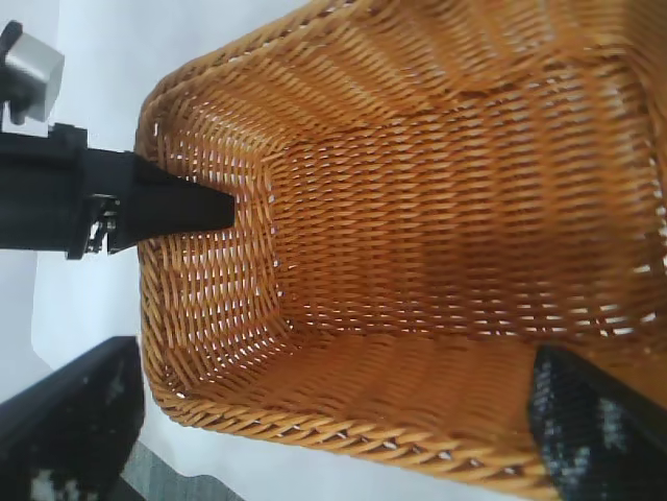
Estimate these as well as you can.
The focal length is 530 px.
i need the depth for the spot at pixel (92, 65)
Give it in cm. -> I'd estimate 57.5 centimetres.
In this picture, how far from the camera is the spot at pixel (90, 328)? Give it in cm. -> Somewhere near 56.5 centimetres.
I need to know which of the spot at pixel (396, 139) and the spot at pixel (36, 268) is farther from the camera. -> The spot at pixel (36, 268) is the more distant one.
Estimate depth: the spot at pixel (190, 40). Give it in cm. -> Estimated at 47.5 centimetres.
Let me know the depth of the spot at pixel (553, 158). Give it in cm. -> I'd say 25.2 centimetres.
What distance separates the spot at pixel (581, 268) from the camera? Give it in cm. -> Close to 24.6 centimetres.
